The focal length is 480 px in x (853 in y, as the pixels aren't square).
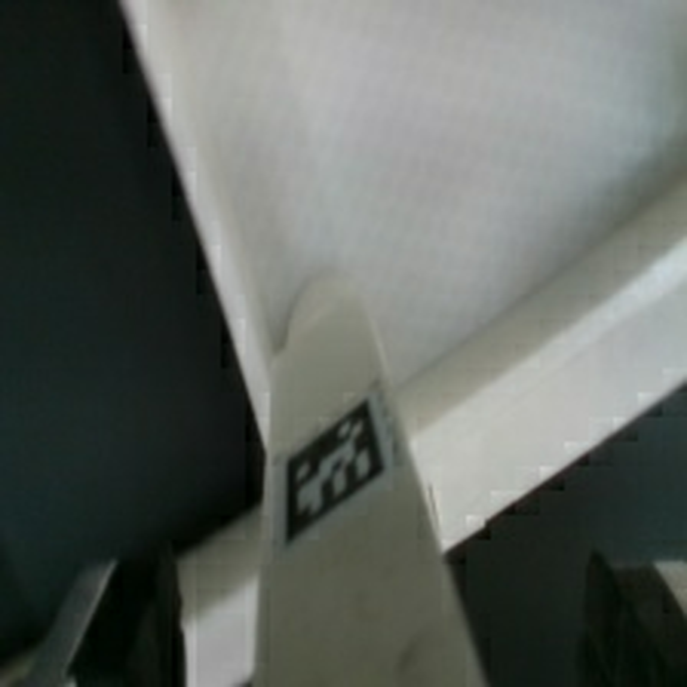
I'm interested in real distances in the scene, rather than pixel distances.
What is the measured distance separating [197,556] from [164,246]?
6.8 centimetres

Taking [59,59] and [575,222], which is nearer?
[59,59]

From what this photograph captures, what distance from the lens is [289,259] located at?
17.3 cm

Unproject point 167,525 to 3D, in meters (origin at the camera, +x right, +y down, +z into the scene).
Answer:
(-0.070, 0.041, 0.188)

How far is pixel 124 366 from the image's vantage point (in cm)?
17.6

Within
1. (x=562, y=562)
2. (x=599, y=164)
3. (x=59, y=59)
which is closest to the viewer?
(x=59, y=59)

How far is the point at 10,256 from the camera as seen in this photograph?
0.542ft

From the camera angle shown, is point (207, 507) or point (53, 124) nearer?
point (53, 124)

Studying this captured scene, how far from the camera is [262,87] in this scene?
16.3 centimetres

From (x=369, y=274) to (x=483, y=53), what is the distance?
0.058 metres

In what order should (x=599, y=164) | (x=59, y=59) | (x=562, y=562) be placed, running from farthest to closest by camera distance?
(x=562, y=562) → (x=599, y=164) → (x=59, y=59)

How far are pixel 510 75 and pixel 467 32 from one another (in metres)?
0.018

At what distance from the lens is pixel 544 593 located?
212 mm

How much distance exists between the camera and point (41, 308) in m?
0.169

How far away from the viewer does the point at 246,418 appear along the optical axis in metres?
0.183

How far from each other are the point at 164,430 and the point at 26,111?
75mm

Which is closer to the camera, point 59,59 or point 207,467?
point 59,59

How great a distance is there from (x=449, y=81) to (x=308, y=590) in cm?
12.6

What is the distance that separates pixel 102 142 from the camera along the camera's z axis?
0.162 m

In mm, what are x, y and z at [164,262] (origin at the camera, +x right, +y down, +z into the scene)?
(-65, -15, 171)

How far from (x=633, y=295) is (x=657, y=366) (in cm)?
1.8

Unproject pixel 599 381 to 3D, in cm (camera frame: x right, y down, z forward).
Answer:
(8.5, 0.8, 16.5)

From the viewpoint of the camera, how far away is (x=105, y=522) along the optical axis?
185mm
